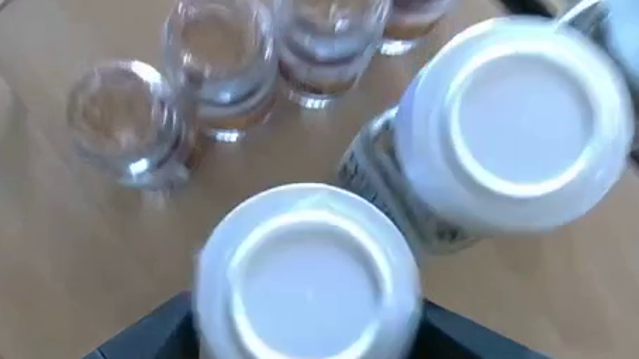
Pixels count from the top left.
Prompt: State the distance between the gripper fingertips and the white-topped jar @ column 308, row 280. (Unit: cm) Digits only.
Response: 2.7

